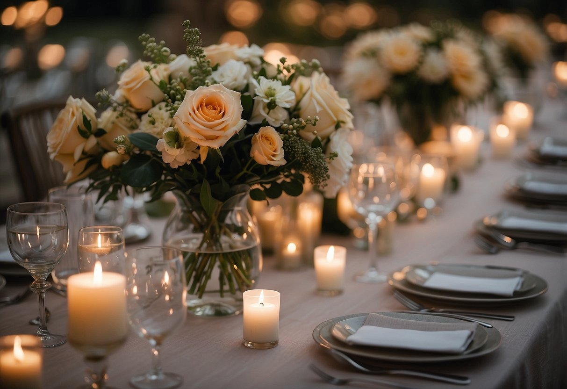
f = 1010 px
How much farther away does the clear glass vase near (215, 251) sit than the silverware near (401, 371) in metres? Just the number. 0.2
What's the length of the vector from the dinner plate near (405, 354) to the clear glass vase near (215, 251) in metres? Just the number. 0.3
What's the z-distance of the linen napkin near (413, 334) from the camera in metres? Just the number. 1.4
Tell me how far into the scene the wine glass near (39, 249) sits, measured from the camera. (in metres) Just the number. 1.4
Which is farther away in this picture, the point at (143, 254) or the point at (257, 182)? point at (257, 182)
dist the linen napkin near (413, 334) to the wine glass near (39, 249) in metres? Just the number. 0.5
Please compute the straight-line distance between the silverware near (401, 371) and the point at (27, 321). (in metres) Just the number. 0.6
